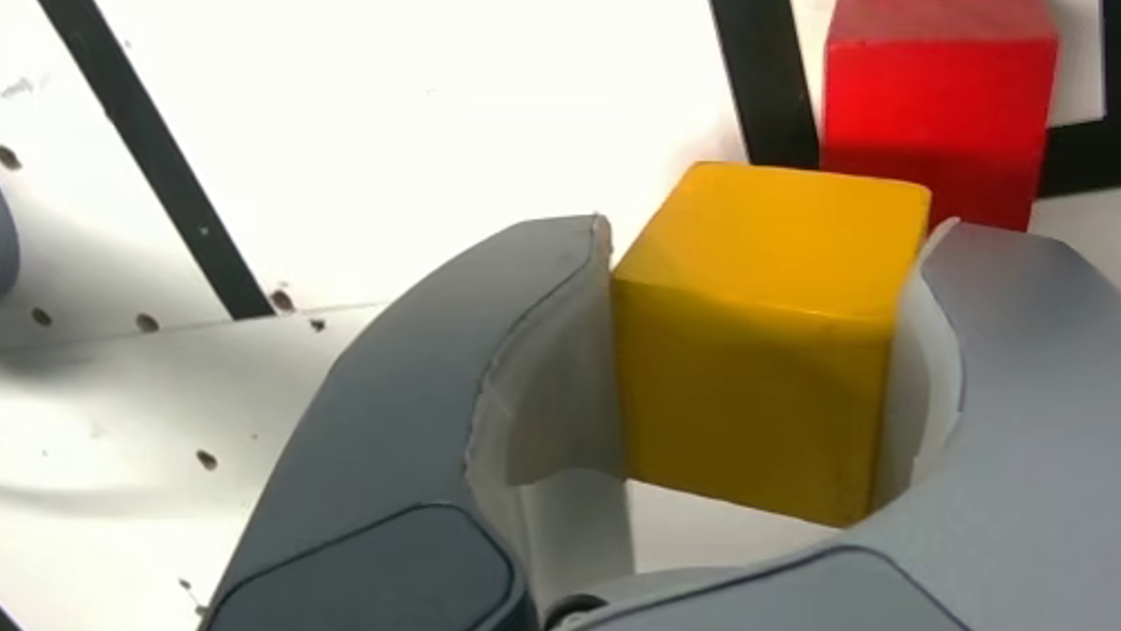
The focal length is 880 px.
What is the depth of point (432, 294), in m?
0.104
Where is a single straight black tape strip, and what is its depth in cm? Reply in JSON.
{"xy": [115, 81], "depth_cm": 26.1}
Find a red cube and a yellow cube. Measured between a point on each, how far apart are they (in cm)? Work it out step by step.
Red cube: pixel (940, 95), depth ≈ 16.0 cm
Yellow cube: pixel (764, 338), depth ≈ 11.1 cm
Gap in the image plane ≈ 6.0 cm
Depth gap = 16.0 - 11.1 = 4.9 cm
Straight-line distance = √(gap in the image plane² + depth gap²) = √(6.0² + 4.9²) = 7.7 cm
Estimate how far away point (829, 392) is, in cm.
11.1
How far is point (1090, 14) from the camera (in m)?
0.182
